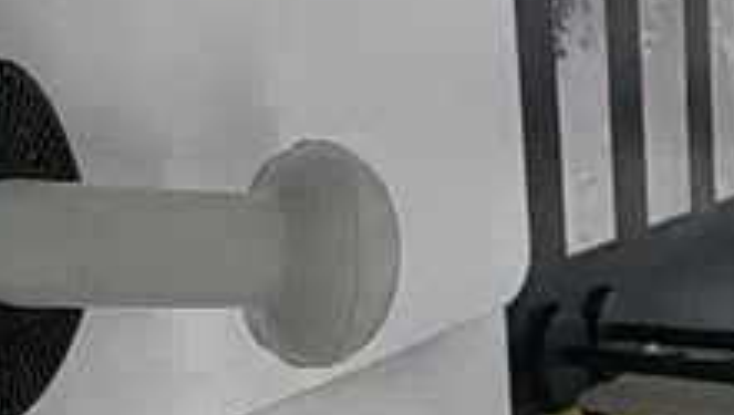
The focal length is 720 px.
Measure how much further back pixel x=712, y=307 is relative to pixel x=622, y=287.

approx. 0.90 m

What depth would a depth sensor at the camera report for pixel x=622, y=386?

approx. 2.35 m

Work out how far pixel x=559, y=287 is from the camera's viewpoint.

approx. 2.29 m

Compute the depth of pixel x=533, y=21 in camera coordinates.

approx. 2.17 m

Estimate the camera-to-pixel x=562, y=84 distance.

approx. 2.33 m

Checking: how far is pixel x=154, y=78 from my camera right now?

approx. 0.27 m

